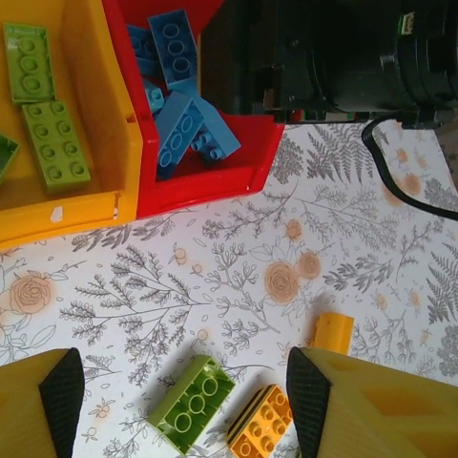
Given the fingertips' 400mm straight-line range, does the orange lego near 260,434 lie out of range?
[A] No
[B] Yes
[A] No
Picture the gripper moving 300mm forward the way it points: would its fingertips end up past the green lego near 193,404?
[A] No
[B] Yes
[B] Yes
